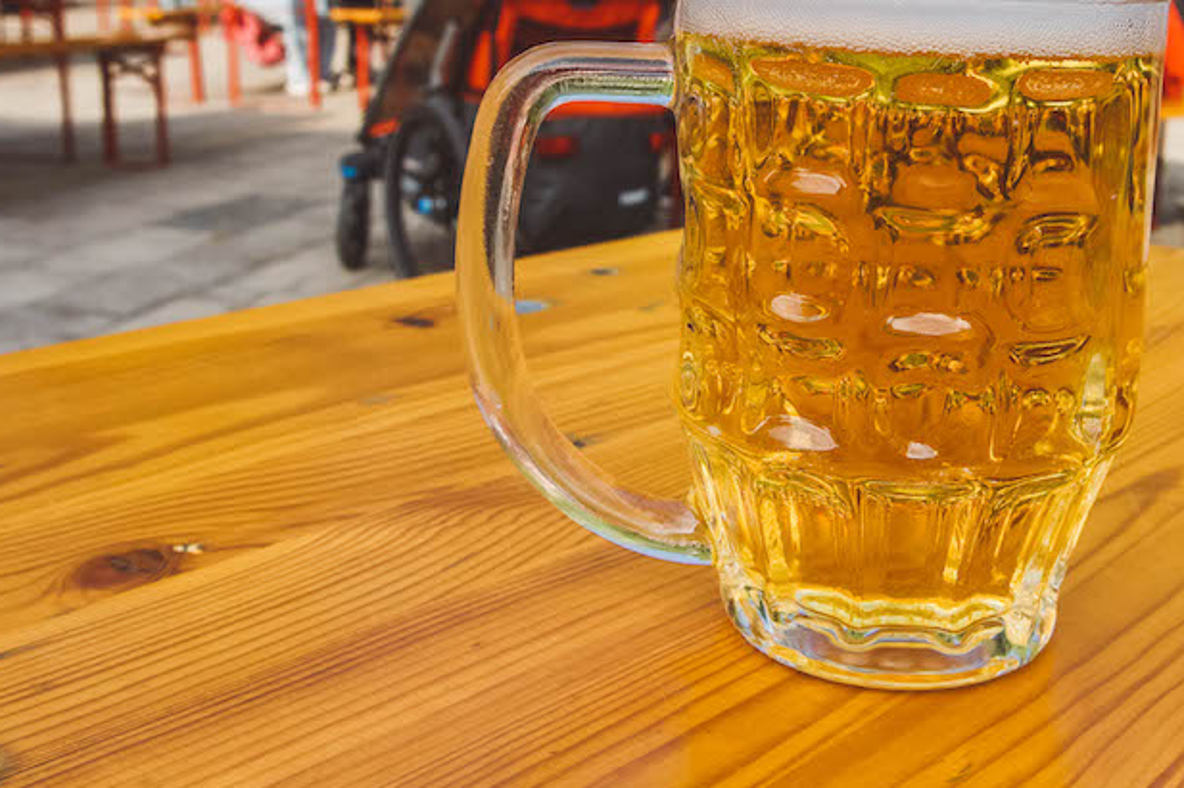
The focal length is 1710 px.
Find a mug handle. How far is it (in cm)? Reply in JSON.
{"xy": [496, 288], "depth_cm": 34.7}
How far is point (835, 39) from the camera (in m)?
0.319
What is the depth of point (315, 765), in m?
0.300
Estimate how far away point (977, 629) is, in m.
0.342
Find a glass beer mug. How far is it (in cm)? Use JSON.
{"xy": [872, 261], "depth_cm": 32.8}
